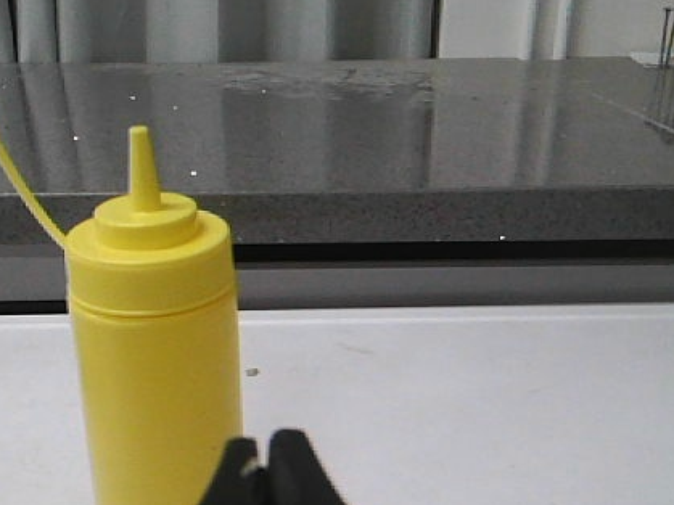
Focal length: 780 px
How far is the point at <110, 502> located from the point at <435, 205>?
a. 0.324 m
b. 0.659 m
a. 0.324 m
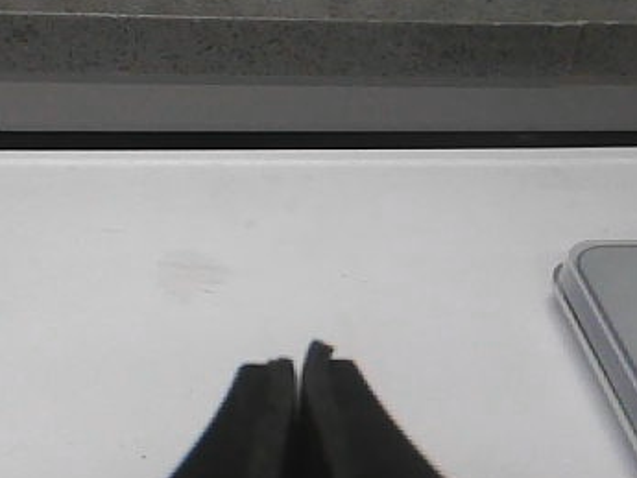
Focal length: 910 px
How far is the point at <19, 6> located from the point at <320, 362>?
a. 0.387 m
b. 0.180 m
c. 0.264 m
c. 0.264 m
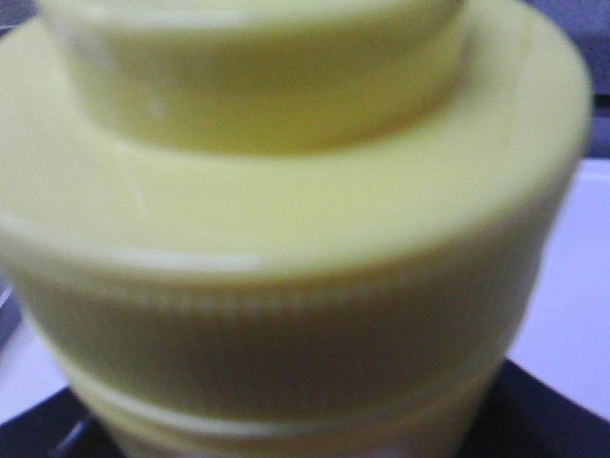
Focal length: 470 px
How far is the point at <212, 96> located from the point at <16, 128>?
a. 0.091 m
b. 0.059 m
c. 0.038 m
b. 0.059 m
